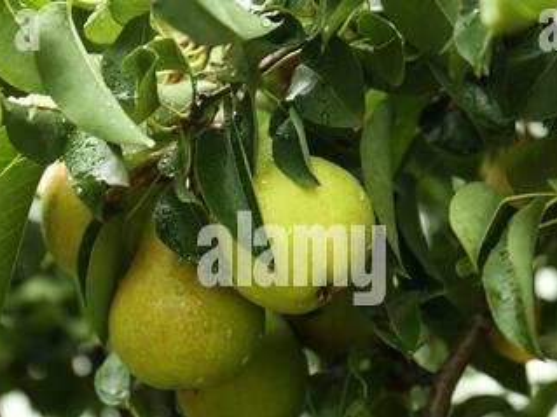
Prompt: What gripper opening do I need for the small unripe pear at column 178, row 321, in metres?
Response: 0.066 metres

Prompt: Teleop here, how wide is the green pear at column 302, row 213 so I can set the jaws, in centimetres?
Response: About 6.8 centimetres.

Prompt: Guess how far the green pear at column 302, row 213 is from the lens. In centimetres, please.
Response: About 85.9 centimetres.

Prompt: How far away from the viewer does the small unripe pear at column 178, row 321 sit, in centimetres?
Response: About 90.4 centimetres.

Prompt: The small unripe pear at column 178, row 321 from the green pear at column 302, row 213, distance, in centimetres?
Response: approx 8.5 centimetres

